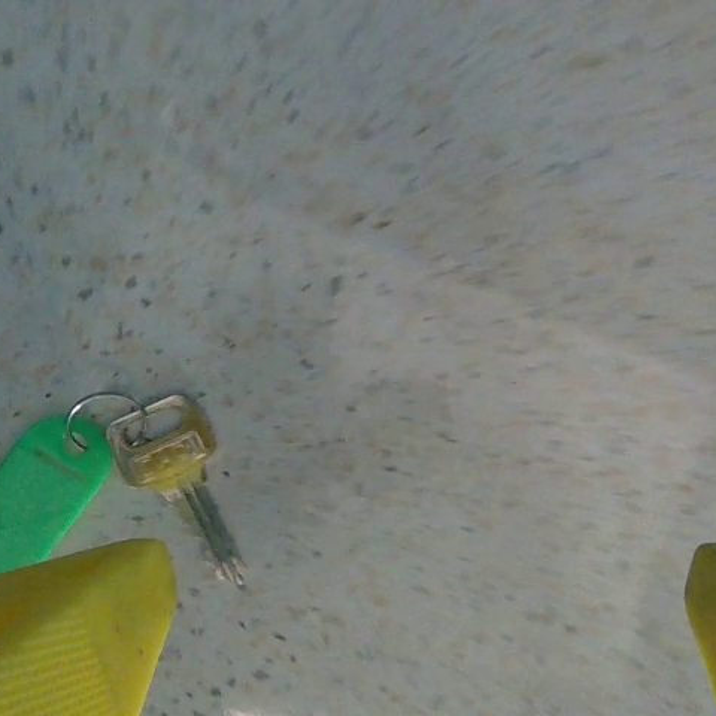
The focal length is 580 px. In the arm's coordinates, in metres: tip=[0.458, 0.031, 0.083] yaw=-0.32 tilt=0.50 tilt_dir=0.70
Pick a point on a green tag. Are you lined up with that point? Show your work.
Green tag: pixel (41, 488)
Where the gripper would land: (359, 467)
Offset right in the image ≈ -0.078 m
Offset up in the image ≈ 0.000 m
Image right, in the arm's axes = (cos(yaw), sin(yaw)) = (cos(-0.32), sin(-0.32)) = (0.949, -0.315)
Image up, in the arm's axes = (-sin(yaw), cos(yaw)) = (0.315, 0.949)
Move = offset right * image right + offset up * image up = -0.078 * (0.949, -0.315) + 0.000 * (0.315, 0.949) = (-0.074, 0.025) m
Goal = tip + move = (0.458, 0.031) + (-0.074, 0.025) = (0.384, 0.056) m
Distance to move = sqrt((-0.074)^2 + 0.025^2) = 0.078 m
Lined up (within 0.02 m)? 0.078 >= 0.02, so no
